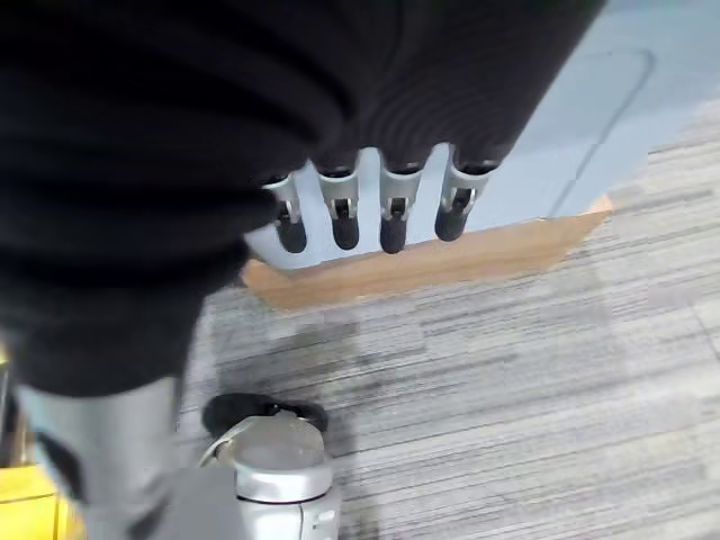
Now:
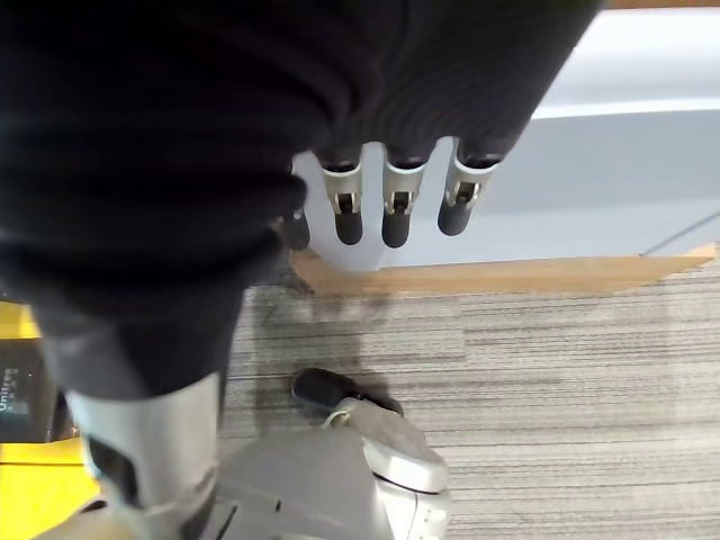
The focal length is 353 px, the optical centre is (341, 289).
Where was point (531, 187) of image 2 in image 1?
hidden
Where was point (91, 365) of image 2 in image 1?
on the gripper
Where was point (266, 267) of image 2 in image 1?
on the gripper
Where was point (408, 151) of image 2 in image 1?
on the gripper
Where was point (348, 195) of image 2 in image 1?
on the gripper
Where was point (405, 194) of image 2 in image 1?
on the gripper
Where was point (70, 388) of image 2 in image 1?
on the gripper
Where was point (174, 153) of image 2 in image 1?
on the gripper
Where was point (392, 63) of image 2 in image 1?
on the gripper
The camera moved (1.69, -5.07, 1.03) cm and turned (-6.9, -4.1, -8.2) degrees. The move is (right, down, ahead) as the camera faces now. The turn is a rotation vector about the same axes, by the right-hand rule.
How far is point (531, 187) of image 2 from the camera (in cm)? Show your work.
In image 1: hidden, so can't triangulate
Estimated depth ≈ 28.0 cm
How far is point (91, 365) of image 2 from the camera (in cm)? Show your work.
In image 1: it moves with the camera, so can't triangulate
Estimated depth ≈ 5.8 cm
